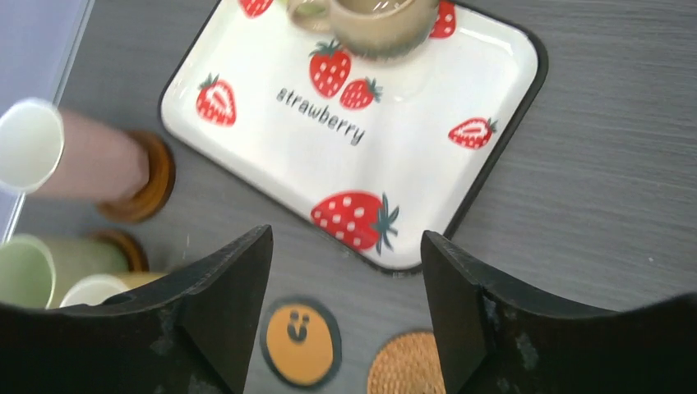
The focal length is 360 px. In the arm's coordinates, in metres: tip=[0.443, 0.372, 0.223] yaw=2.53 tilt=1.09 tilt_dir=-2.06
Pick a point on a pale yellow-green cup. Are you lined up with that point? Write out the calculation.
Pale yellow-green cup: pixel (49, 258)
Spot straight below the gripper: (393, 255)
Offset right in the image: about -0.290 m
Offset up in the image: about -0.006 m
Image right, in the arm's axes = (cos(yaw), sin(yaw)) = (cos(2.53), sin(2.53)) = (-0.819, 0.574)
Image up, in the arm's axes = (-sin(yaw), cos(yaw)) = (-0.574, -0.819)
Move = offset right * image right + offset up * image up = -0.290 * (-0.819, 0.574) + (-0.006) * (-0.574, -0.819) = (0.241, -0.162) m
Goal = tip + move = (0.443, 0.372) + (0.241, -0.162) = (0.684, 0.210) m
Distance to move = sqrt(0.241^2 + (-0.162)^2) = 0.290 m
Lined up (within 0.02 m)? 0.290 >= 0.02, so no
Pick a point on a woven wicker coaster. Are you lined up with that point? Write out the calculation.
Woven wicker coaster: pixel (405, 368)
Spot straight below the gripper: (393, 255)
Offset right in the image: about 0.008 m
Offset up in the image: about -0.102 m
Image right, in the arm's axes = (cos(yaw), sin(yaw)) = (cos(2.53), sin(2.53)) = (-0.819, 0.574)
Image up, in the arm's axes = (-sin(yaw), cos(yaw)) = (-0.574, -0.819)
Move = offset right * image right + offset up * image up = 0.008 * (-0.819, 0.574) + (-0.102) * (-0.574, -0.819) = (0.052, 0.088) m
Goal = tip + move = (0.443, 0.372) + (0.052, 0.088) = (0.495, 0.460) m
Distance to move = sqrt(0.052^2 + 0.088^2) = 0.102 m
Lined up (within 0.02 m)? 0.102 >= 0.02, so no
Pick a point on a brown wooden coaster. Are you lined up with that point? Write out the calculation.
Brown wooden coaster: pixel (114, 237)
Spot straight below the gripper: (393, 255)
Offset right in the image: about -0.311 m
Offset up in the image: about 0.020 m
Image right, in the arm's axes = (cos(yaw), sin(yaw)) = (cos(2.53), sin(2.53)) = (-0.819, 0.574)
Image up, in the arm's axes = (-sin(yaw), cos(yaw)) = (-0.574, -0.819)
Move = offset right * image right + offset up * image up = -0.311 * (-0.819, 0.574) + 0.020 * (-0.574, -0.819) = (0.243, -0.195) m
Goal = tip + move = (0.443, 0.372) + (0.243, -0.195) = (0.686, 0.177) m
Distance to move = sqrt(0.243^2 + (-0.195)^2) = 0.312 m
Lined up (within 0.02 m)? 0.312 >= 0.02, so no
